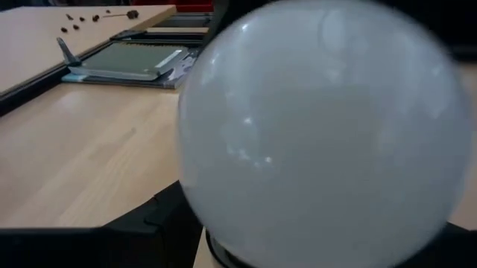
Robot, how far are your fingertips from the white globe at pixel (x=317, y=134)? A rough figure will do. 0.06 m
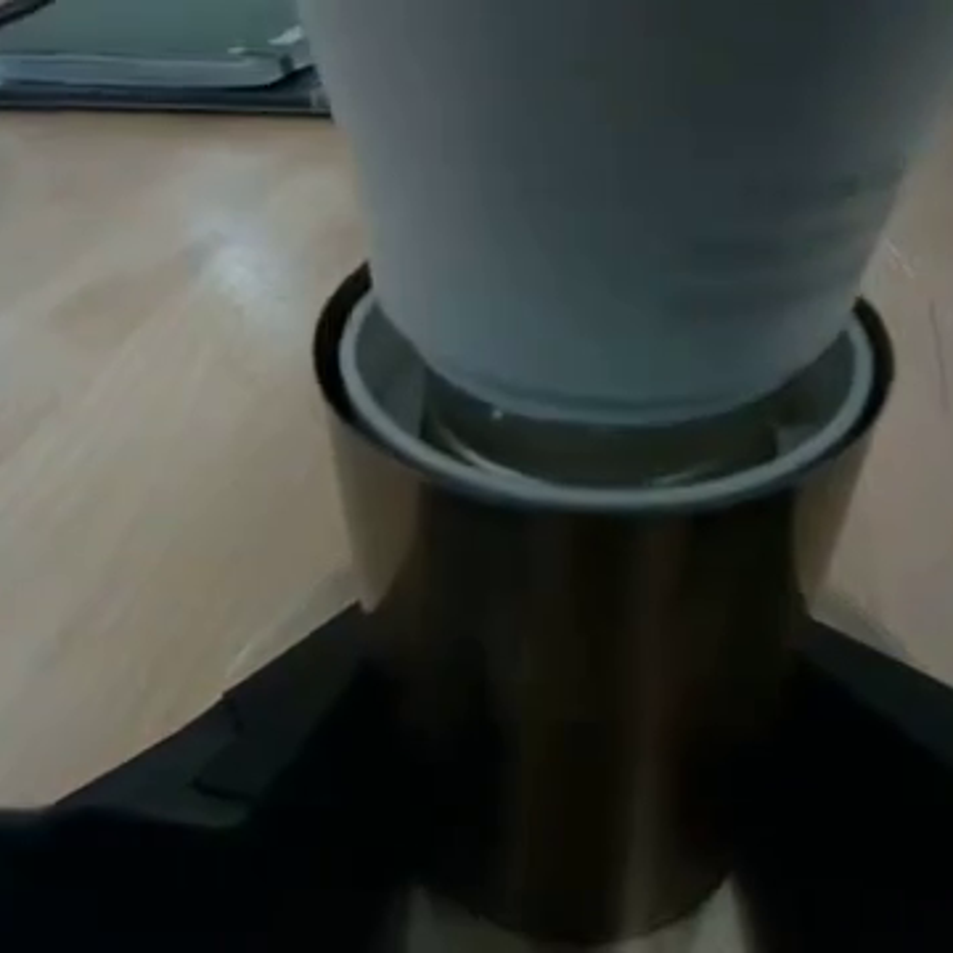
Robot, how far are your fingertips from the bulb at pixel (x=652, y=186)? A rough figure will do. 0.07 m
